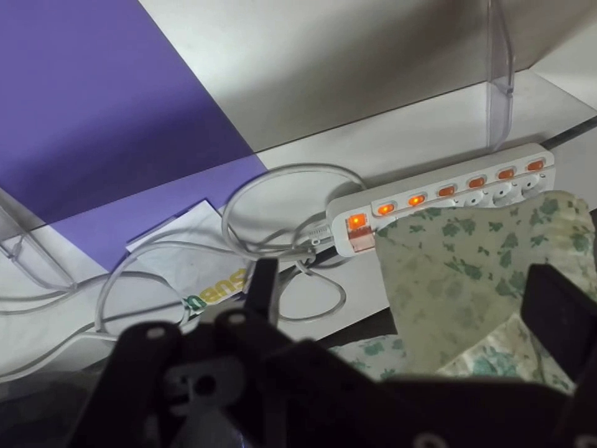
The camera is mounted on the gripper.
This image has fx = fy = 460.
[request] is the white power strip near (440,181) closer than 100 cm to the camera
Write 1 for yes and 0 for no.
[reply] 1
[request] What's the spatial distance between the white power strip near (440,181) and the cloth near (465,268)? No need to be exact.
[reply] 28 cm
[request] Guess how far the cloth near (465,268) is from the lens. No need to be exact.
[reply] 33 cm
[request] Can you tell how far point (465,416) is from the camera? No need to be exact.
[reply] 8 cm
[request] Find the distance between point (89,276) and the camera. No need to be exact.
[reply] 63 cm
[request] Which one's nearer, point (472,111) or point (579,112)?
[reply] point (579,112)
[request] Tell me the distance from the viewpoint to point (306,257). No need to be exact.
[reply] 64 cm
